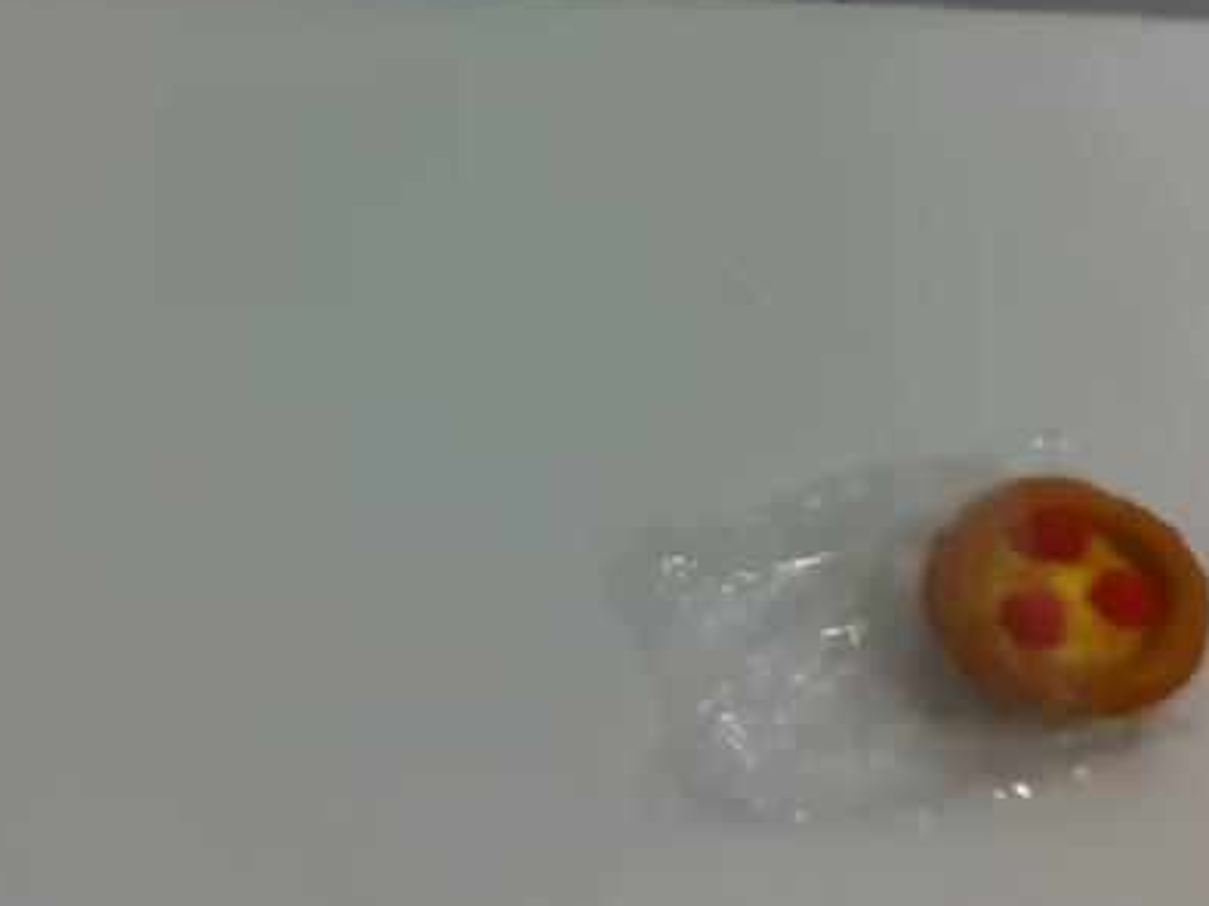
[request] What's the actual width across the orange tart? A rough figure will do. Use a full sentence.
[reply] The orange tart measures 7 cm across.
